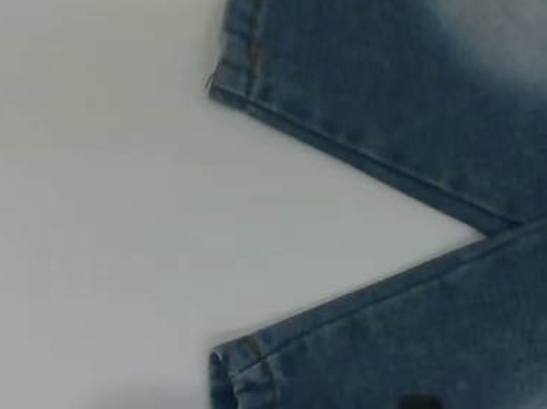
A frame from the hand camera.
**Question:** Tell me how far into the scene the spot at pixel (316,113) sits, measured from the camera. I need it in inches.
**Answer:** About 13.6 in

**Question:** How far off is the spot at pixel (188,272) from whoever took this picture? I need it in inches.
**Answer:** About 13.2 in

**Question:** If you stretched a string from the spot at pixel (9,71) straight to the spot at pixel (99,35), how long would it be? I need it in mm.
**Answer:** About 37 mm

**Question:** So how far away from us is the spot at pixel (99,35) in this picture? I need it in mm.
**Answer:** About 360 mm

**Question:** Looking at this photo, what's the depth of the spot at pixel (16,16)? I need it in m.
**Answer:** About 0.361 m

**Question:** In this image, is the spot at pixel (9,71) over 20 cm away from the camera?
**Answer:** Yes

